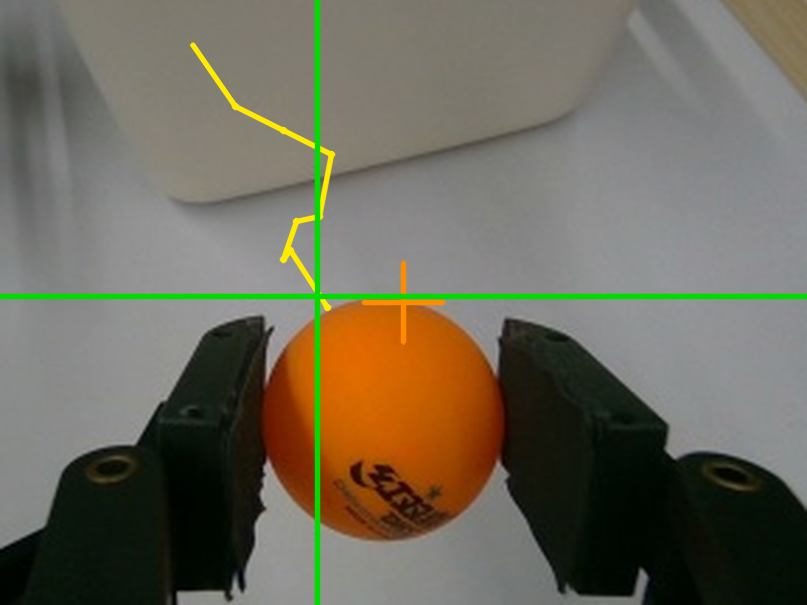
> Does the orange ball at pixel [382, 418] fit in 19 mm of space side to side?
Nope
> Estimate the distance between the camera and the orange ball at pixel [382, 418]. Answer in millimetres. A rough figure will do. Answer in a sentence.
The distance from the camera to the orange ball at pixel [382, 418] is 82 mm.
